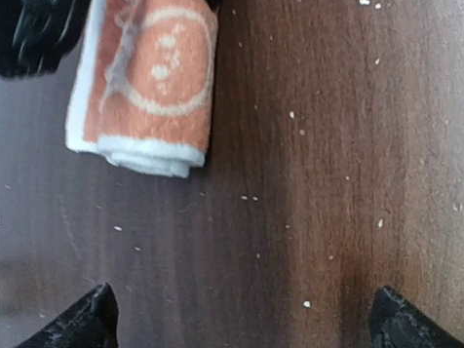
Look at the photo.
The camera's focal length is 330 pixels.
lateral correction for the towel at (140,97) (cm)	left 4.2
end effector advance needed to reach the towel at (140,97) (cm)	6.3
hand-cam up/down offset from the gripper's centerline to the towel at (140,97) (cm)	up 4.8
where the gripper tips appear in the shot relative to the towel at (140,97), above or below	below
